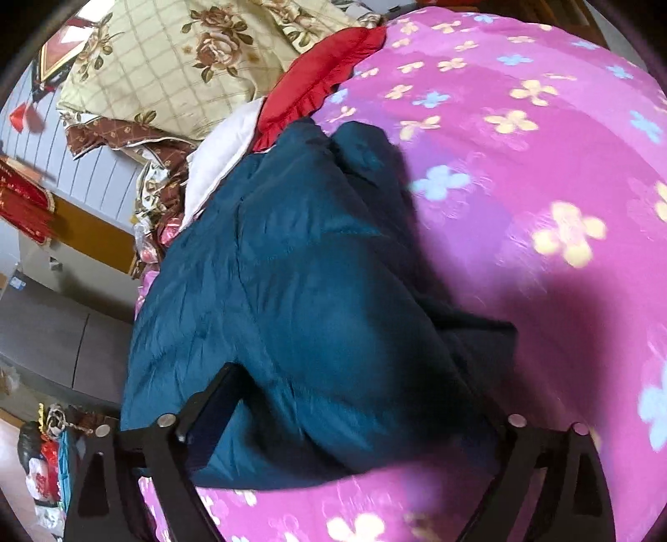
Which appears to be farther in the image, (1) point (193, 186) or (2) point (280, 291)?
(1) point (193, 186)

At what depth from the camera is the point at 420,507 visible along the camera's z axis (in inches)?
3.64

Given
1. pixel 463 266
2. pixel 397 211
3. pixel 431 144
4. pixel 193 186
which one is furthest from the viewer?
pixel 193 186

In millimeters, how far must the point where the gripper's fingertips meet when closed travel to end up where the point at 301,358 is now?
46

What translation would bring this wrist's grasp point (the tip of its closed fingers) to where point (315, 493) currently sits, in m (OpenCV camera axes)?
(-0.015, 0.094, 0.004)

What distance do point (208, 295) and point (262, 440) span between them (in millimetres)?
81

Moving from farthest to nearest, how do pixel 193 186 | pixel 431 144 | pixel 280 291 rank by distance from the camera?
pixel 193 186 → pixel 431 144 → pixel 280 291

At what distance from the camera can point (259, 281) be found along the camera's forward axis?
10.6cm

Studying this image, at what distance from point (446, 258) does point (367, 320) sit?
0.09 metres

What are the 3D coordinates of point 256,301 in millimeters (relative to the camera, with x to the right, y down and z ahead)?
(-33, 2, 104)

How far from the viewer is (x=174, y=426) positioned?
63 mm

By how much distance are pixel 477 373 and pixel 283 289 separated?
3.34 inches

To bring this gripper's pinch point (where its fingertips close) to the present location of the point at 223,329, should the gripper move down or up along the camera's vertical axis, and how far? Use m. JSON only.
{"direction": "up", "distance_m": 0.020}

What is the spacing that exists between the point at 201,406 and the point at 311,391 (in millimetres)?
40

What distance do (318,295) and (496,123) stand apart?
192 millimetres

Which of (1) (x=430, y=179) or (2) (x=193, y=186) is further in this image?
(2) (x=193, y=186)

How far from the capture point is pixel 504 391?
93 mm

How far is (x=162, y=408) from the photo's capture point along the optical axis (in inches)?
5.22

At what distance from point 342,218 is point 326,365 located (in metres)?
0.05

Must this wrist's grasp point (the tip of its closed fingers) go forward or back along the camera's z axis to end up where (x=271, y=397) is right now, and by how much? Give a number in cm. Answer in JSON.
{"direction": "back", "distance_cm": 3.4}

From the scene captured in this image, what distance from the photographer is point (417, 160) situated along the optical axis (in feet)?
0.58

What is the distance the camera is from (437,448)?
0.337 ft

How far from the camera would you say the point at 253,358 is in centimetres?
10.2

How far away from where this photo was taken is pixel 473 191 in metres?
0.14

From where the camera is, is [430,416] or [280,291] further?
[280,291]

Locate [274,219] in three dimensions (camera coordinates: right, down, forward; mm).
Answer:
(-27, -34, 109)

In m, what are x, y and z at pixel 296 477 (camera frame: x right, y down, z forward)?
(-0.018, 0.081, 0.093)
